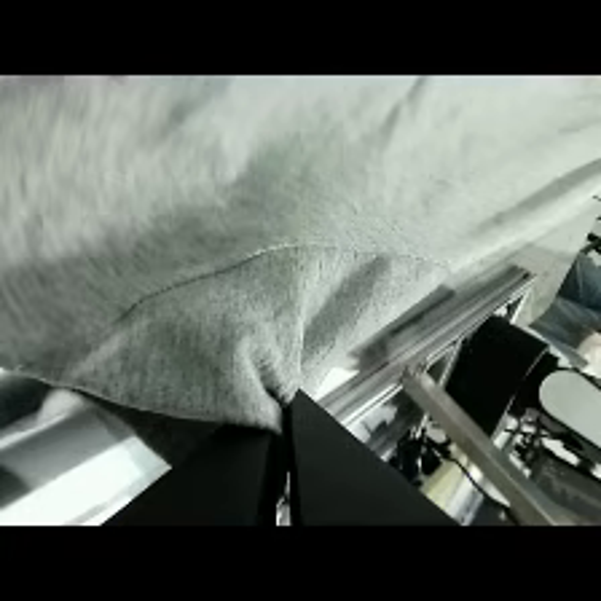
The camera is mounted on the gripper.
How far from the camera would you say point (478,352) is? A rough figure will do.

716 millimeters.

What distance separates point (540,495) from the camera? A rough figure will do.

516 millimeters.

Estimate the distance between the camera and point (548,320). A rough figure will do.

2155 millimeters.

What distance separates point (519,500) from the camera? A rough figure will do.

508 millimeters.

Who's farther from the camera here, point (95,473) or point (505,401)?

Point (505,401).

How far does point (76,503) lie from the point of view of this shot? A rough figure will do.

316 millimeters.

